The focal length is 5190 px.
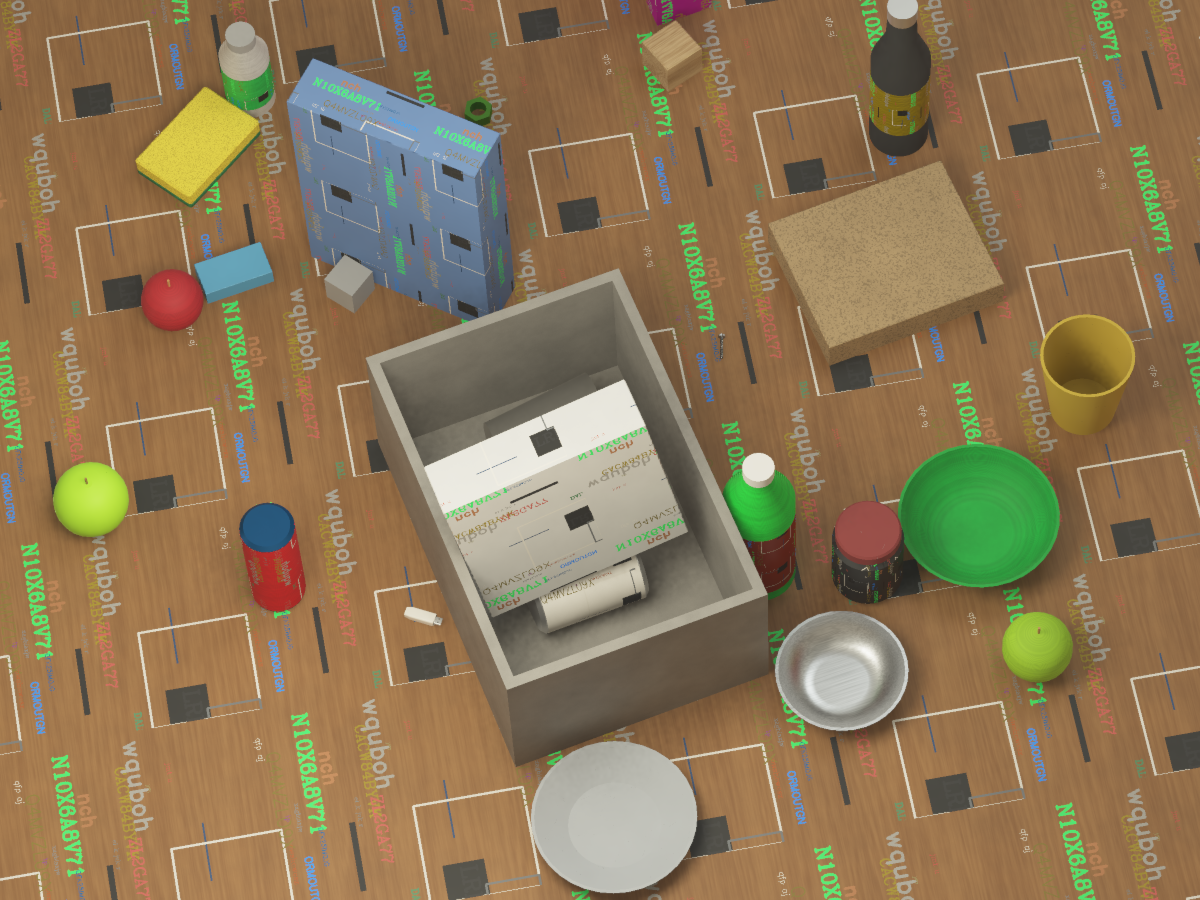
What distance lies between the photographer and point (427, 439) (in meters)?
5.11

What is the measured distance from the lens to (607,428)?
4800 mm

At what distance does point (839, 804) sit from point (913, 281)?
55.7 centimetres

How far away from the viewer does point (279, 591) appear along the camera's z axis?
4.99 m

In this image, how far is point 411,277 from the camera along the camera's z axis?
515.0 cm

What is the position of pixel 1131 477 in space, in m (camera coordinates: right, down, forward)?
(0.519, 0.027, 5.066)

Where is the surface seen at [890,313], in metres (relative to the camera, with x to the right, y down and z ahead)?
(0.287, -0.135, 5.120)

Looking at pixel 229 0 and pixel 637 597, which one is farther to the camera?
pixel 229 0

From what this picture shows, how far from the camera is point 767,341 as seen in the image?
16.903 feet

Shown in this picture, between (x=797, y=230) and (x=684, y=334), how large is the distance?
6.04 inches

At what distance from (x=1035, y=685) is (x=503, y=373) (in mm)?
601

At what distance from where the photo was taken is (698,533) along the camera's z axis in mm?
5022

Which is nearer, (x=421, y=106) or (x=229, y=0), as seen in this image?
(x=421, y=106)

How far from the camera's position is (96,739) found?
16.303 ft

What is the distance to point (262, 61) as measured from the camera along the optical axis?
205.78 inches

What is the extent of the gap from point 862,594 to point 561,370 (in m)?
0.38

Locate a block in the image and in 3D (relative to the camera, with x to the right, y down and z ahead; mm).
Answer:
(349, 284), at (-249, -164, 5159)

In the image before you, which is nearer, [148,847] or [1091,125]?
[148,847]
